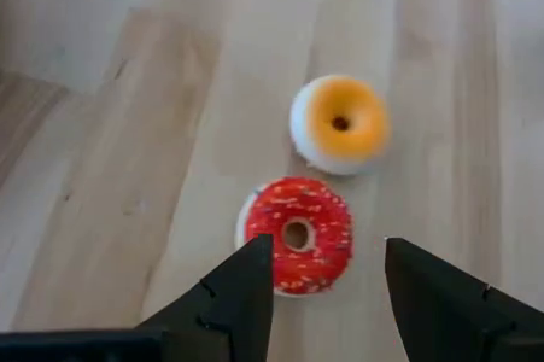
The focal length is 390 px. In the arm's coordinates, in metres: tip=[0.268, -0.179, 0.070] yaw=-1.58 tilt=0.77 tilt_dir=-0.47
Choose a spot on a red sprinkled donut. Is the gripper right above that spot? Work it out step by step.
Red sprinkled donut: pixel (297, 234)
Spot straight below the gripper: (258, 276)
Offset right in the image ≈ 0.013 m
Offset up in the image ≈ 0.017 m
Image right, in the arm's axes = (cos(yaw), sin(yaw)) = (cos(-1.58), sin(-1.58)) = (-0.009, -1.000)
Image up, in the arm's axes = (-sin(yaw), cos(yaw)) = (1.000, -0.009)
Move = offset right × image right + offset up × image up = 0.013 × (-0.009, -1.000) + 0.017 × (1.000, -0.009) = (0.017, -0.013) m
Target = tip + move = (0.268, -0.179) + (0.017, -0.013) = (0.285, -0.192) m
Distance to move = √(0.017² + (-0.013)²) = 0.021 m
Lined up (within 0.02 m)? 0.021 ≥ 0.02, so no
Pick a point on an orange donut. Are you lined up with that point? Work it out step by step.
Orange donut: pixel (340, 121)
Spot straight below the gripper: (258, 276)
Offset right in the image ≈ 0.032 m
Offset up in the image ≈ 0.072 m
Image right, in the arm's axes = (cos(yaw), sin(yaw)) = (cos(-1.58), sin(-1.58)) = (-0.009, -1.000)
Image up, in the arm's axes = (-sin(yaw), cos(yaw)) = (1.000, -0.009)
Move = offset right × image right + offset up × image up = 0.032 × (-0.009, -1.000) + 0.072 × (1.000, -0.009) = (0.072, -0.033) m
Target = tip + move = (0.268, -0.179) + (0.072, -0.033) = (0.340, -0.212) m
Distance to move = √(0.072² + (-0.033)²) = 0.079 m
Lined up (within 0.02 m)? 0.079 ≥ 0.02, so no
